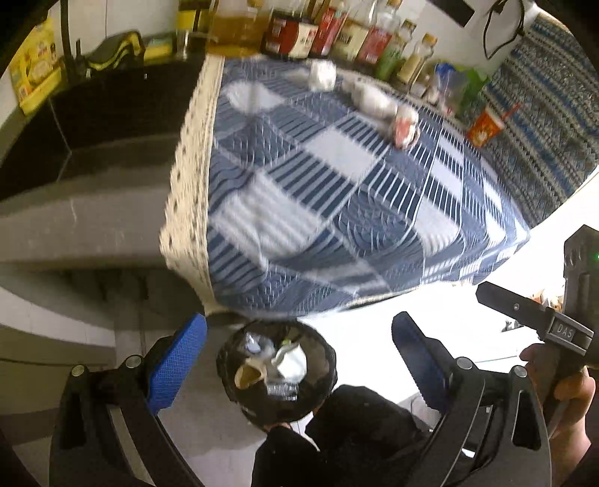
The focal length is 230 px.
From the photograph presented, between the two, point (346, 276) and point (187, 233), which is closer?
point (187, 233)

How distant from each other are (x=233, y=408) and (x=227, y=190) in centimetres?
95.1

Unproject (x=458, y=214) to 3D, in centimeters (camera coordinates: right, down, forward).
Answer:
(23.8, -5.4, 28.8)

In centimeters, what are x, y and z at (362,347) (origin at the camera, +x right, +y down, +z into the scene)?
(30.5, 47.9, 105.0)

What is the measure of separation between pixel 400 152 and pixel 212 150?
26.4 cm

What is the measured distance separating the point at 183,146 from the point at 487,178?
648mm

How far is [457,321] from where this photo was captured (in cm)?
127.3

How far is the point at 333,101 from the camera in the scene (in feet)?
1.034

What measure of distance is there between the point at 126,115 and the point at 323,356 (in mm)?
710

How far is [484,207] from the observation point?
0.344m

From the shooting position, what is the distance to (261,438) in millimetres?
744

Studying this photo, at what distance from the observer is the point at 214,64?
28.3 centimetres

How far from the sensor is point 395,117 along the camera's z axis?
0.311m

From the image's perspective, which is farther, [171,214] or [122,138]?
[122,138]

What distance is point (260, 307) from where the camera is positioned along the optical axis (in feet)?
0.891

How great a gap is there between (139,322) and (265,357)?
66.5 centimetres

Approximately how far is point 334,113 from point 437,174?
7.56 inches

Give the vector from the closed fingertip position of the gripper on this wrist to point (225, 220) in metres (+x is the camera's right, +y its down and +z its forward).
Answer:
(-0.057, -0.058, 0.040)

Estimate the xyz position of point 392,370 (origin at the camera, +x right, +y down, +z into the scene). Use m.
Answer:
(0.488, 0.642, 1.047)

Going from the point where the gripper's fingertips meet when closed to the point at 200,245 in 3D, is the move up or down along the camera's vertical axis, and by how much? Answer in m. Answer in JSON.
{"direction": "up", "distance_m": 0.039}

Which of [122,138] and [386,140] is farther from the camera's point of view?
[122,138]

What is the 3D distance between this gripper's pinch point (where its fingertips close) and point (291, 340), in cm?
46.0

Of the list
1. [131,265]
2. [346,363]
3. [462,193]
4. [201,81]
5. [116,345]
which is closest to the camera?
[131,265]

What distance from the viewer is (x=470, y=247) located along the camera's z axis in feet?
0.987

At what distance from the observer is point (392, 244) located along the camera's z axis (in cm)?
22.7

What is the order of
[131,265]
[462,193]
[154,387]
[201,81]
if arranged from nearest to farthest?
1. [154,387]
2. [131,265]
3. [201,81]
4. [462,193]

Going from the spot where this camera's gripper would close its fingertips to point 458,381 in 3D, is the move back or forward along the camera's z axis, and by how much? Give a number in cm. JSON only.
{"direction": "back", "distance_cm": 7.3}
